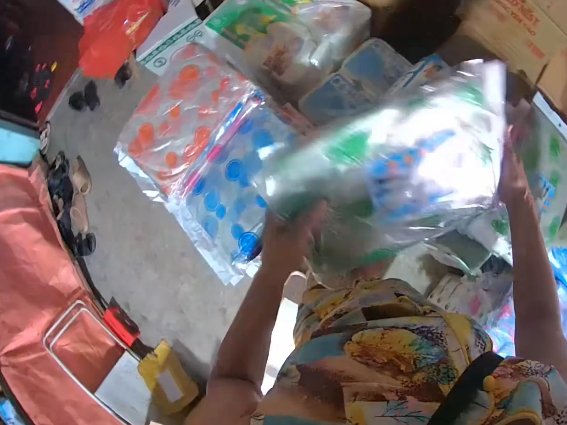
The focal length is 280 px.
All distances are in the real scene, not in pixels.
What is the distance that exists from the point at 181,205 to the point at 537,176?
0.78 meters

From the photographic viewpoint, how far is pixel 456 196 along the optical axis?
304 millimetres

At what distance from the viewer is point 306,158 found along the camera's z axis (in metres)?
0.26

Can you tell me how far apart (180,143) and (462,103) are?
1.650ft

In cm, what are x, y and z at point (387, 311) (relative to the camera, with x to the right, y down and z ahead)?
(12.5, 12.7, 32.0)

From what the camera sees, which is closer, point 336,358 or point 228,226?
point 336,358

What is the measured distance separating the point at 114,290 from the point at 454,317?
176.7 centimetres

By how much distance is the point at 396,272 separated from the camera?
119.5 cm

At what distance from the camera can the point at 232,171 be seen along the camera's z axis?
1.848ft

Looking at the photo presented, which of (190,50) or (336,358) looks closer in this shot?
(336,358)

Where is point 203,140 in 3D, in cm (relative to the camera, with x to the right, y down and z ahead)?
(-16.3, -13.9, 53.3)

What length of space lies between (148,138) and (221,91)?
7.54 inches

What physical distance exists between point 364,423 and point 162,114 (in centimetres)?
60.7

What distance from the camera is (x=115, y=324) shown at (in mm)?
1341

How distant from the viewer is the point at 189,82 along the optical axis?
523 mm

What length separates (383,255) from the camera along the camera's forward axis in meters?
0.35

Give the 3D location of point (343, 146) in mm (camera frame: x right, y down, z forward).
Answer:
(55, -62, 255)

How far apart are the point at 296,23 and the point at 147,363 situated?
174.3cm

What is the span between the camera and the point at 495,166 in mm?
291

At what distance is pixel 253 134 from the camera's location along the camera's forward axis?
55.9cm
